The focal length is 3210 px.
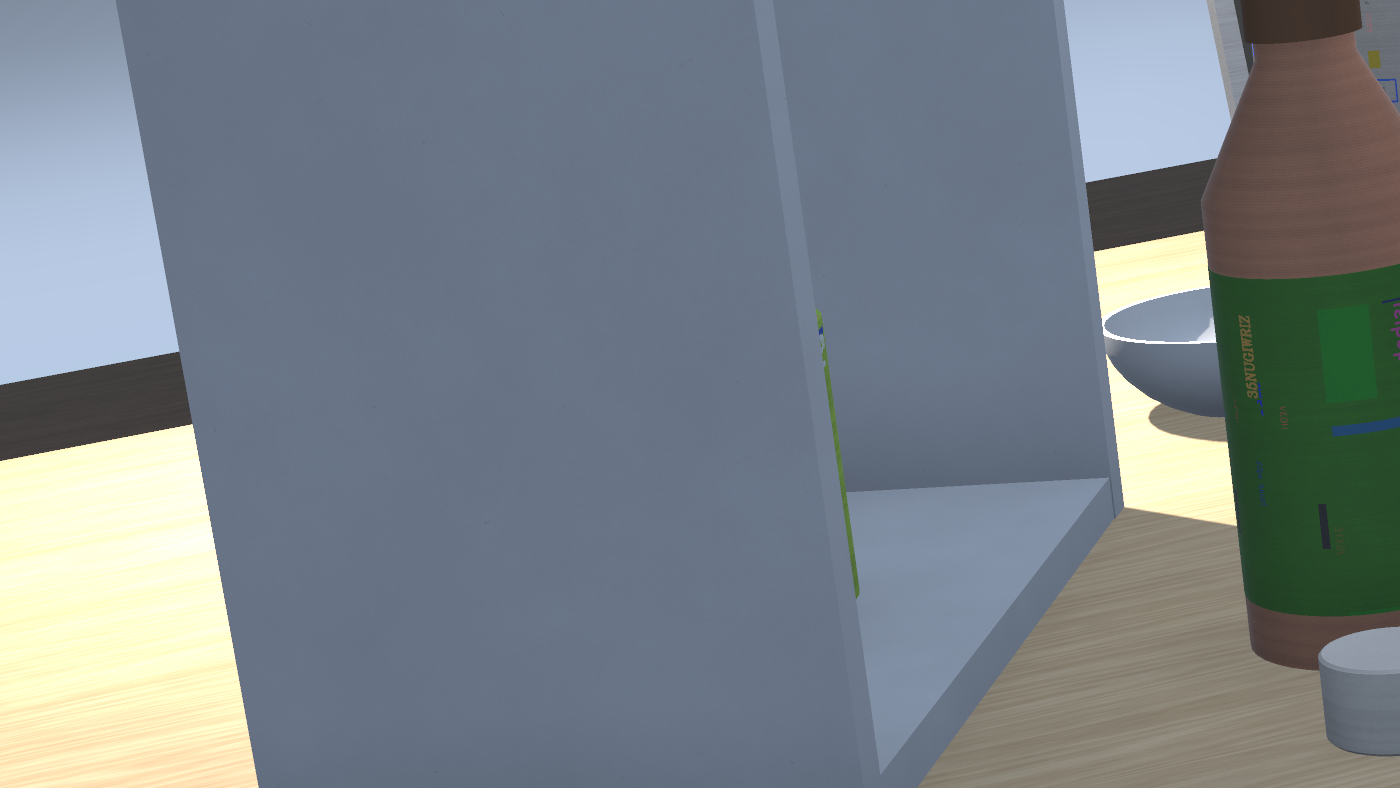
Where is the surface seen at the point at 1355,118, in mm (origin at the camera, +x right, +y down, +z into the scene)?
(166, -70, 814)

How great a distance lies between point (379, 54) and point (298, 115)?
2.6 centimetres

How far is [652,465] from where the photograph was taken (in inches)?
29.54

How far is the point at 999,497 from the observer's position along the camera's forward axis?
100.6cm

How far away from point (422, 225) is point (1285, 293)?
0.223 metres

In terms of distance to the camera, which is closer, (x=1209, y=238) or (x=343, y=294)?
(x=343, y=294)

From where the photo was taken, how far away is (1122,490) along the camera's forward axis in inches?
41.15

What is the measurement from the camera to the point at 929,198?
100.7 centimetres

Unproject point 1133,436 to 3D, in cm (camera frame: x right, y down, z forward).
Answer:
(15.0, 1.5, 111.4)

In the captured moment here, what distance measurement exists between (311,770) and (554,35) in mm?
199

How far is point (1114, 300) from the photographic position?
1.349m

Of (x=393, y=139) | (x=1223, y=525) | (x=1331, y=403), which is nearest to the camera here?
(x=393, y=139)

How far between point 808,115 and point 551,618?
0.954ft

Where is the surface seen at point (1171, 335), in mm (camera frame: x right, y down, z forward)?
(172, -21, 1170)

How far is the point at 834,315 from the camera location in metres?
1.027

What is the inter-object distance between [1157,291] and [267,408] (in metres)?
0.649

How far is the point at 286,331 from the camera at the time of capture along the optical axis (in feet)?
2.536

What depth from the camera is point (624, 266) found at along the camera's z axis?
74.0cm

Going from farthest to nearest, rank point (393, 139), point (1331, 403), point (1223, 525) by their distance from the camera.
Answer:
1. point (1223, 525)
2. point (1331, 403)
3. point (393, 139)

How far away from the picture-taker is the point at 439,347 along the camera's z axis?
29.95 inches

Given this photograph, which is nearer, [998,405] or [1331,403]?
[1331,403]

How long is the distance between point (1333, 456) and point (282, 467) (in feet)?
0.874

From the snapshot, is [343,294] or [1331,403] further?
[1331,403]
